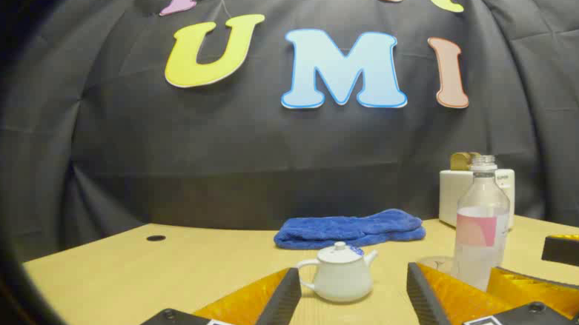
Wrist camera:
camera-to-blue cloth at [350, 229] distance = 0.531 m.
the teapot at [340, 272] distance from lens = 0.253 m.
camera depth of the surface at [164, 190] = 0.709 m.
